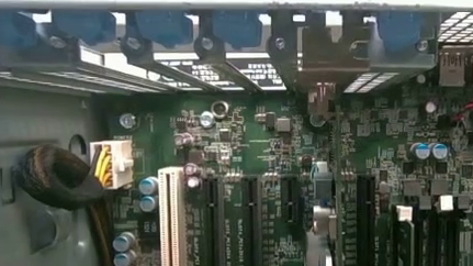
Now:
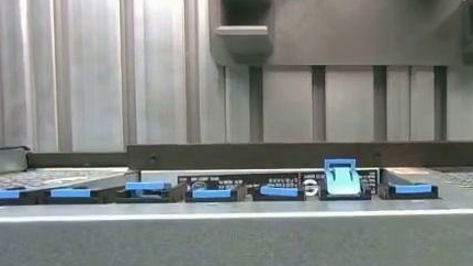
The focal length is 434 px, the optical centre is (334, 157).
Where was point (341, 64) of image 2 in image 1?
out of view
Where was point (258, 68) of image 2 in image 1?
out of view
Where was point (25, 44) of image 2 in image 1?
out of view
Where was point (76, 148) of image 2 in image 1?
hidden
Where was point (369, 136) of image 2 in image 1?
hidden
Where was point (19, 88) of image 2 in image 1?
out of view
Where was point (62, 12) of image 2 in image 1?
out of view
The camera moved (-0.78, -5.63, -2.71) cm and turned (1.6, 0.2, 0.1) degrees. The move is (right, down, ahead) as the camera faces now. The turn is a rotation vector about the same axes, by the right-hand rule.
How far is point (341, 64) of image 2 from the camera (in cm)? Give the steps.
Match in image 1: out of view, so can't triangulate
Depth by eye ~ 27.3 cm
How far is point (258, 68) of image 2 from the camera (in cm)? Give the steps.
Match in image 1: out of view, so can't triangulate
Depth by eye ~ 27.2 cm
